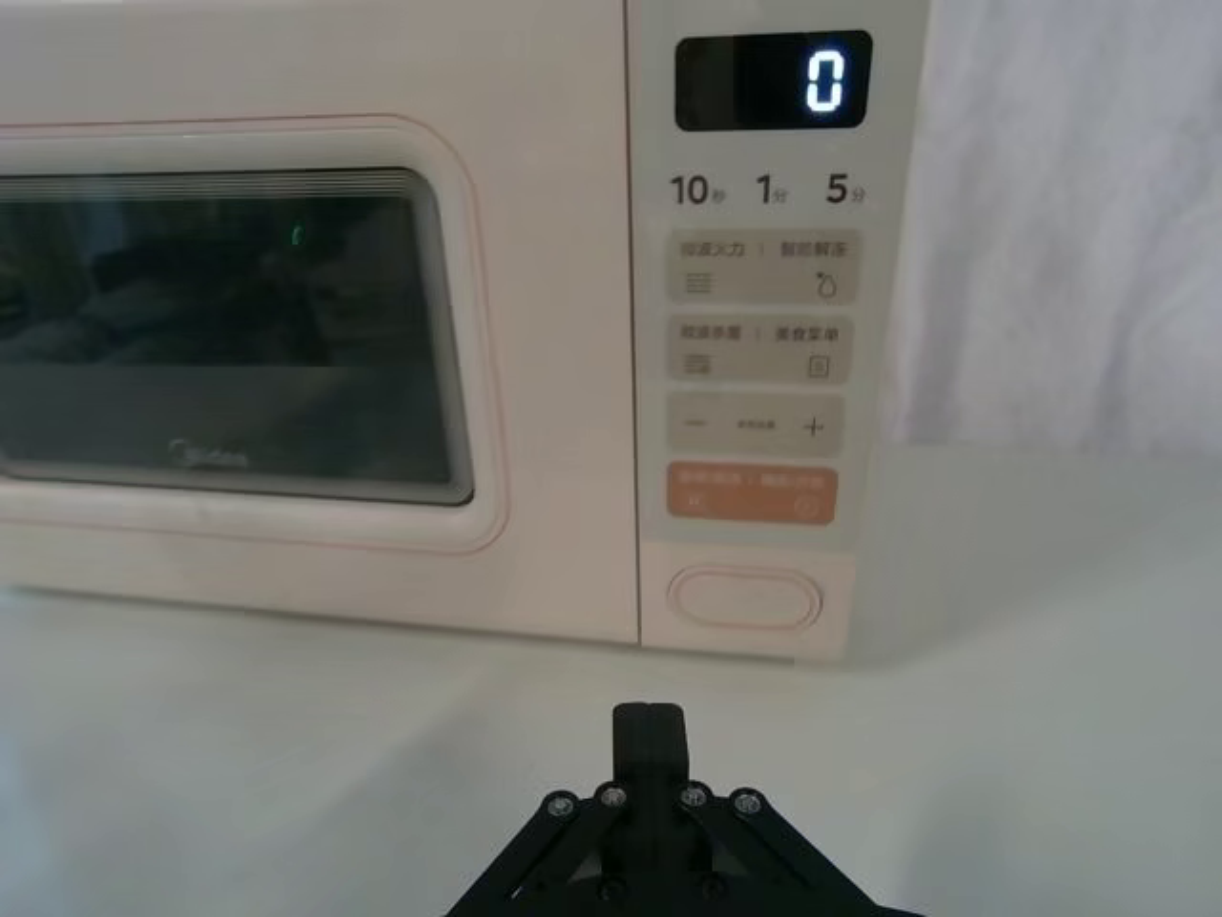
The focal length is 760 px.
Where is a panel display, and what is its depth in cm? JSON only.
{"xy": [821, 81], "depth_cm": 20.3}
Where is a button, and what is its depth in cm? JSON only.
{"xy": [745, 598], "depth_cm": 28.6}
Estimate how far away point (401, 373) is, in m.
0.27
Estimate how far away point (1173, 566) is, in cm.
36.2
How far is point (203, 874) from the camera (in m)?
0.24
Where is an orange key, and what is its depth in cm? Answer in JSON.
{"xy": [755, 493], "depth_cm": 26.4}
